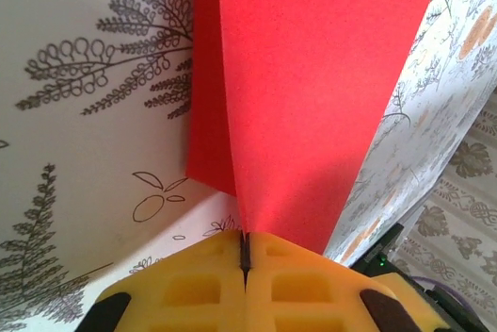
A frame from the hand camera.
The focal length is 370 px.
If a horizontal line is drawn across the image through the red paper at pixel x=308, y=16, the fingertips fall below it.
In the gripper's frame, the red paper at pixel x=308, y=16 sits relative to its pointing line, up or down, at 55mm up.
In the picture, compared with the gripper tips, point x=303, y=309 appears lower.
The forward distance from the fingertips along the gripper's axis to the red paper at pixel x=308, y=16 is 18mm.
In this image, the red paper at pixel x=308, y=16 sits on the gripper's right.
